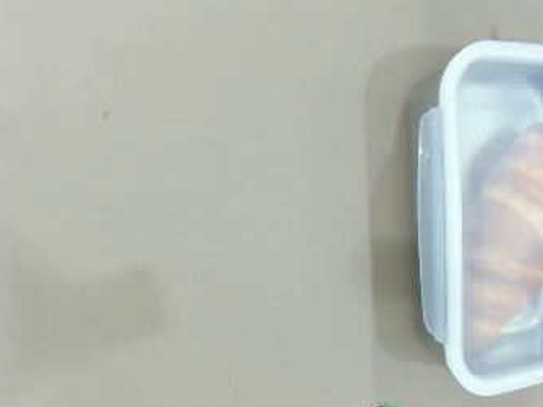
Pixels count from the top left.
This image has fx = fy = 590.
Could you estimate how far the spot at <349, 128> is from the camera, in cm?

33.9 cm.

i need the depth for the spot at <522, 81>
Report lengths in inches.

14.2 in.

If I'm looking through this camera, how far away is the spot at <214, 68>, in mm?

318 mm.

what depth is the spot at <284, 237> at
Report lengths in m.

0.333 m.

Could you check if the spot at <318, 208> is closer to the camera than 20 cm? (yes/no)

No.

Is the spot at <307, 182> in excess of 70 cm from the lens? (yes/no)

No.

